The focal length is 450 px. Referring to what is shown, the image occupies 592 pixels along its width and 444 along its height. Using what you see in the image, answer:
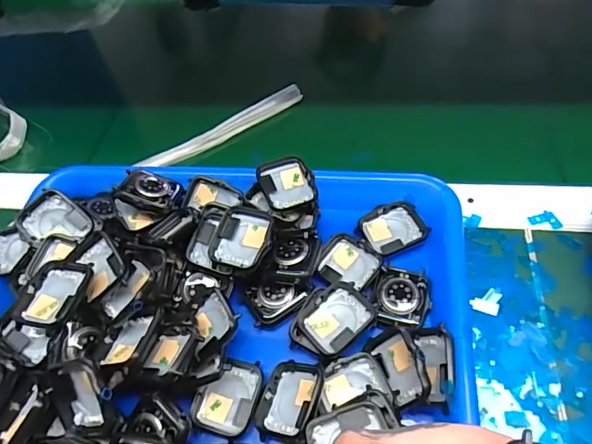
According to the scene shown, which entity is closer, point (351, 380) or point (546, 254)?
point (351, 380)

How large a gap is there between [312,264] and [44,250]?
0.18 meters

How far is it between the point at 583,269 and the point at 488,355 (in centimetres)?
9.4

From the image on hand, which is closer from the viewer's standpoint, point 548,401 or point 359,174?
point 548,401

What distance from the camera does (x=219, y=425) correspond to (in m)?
0.27

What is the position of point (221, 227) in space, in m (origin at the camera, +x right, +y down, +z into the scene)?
(-0.051, 0.004, 0.307)

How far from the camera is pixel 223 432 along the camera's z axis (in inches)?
10.56

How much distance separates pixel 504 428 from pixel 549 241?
0.14m

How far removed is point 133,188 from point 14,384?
0.472 feet

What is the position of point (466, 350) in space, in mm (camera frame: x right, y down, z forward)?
(98, 74, 258)

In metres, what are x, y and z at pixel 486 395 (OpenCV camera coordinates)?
(0.113, 0.103, 0.268)

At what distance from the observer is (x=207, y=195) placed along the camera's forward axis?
35.0 centimetres

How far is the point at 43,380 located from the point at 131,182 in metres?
0.14

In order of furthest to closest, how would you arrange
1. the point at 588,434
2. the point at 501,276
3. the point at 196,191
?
the point at 196,191 > the point at 501,276 > the point at 588,434

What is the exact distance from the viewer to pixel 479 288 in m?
0.30

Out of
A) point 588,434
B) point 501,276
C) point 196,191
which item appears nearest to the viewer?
point 588,434

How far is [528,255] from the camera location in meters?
0.32

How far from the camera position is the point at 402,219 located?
33.3 cm

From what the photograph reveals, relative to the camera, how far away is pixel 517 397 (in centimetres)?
26.6

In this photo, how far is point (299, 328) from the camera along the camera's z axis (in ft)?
0.94

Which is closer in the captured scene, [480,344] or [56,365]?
[56,365]

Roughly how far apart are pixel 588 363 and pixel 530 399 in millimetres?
45

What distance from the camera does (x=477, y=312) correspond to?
29.4cm
